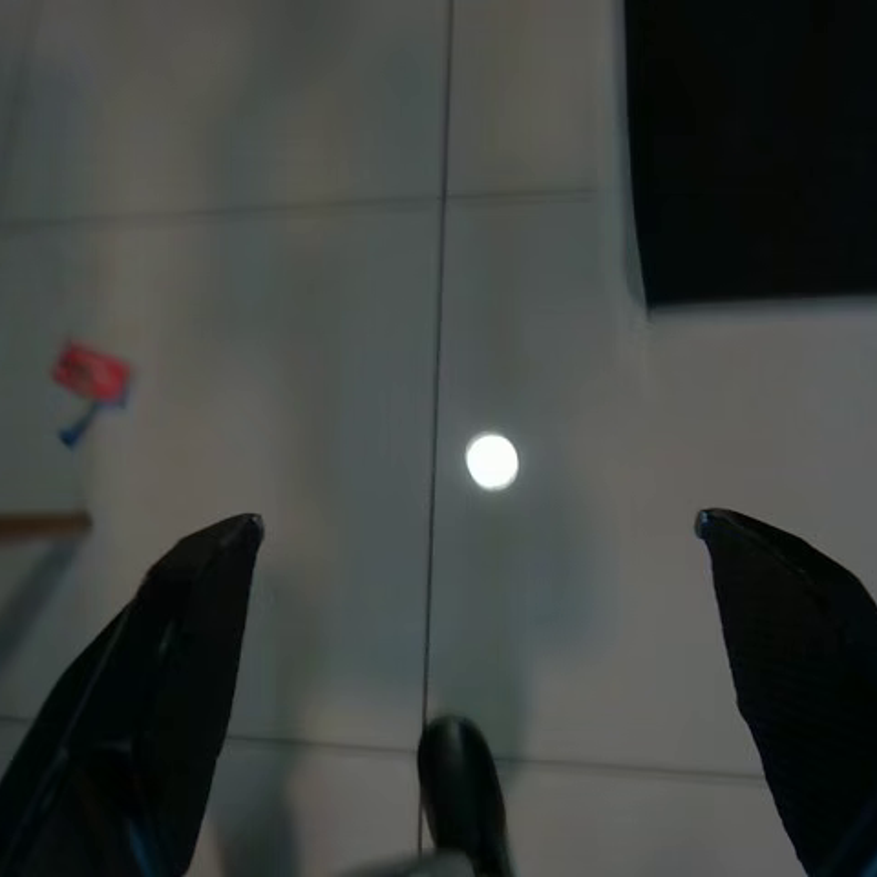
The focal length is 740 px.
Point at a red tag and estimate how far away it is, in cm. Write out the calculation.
Position in the image: (95, 375)
Opposite edges: (83, 397), (99, 352)
Apparent span = sqrt((99 - 83)^2 + (397 - 352)^2) = 48 px
Actual span: about 5.3 cm
Distance from the camera = focal length * actual span / apparent span = 740 * 5.3 / 48 = 81.7 cm
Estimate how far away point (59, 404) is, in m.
0.823
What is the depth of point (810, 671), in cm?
8.4
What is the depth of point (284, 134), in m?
0.853
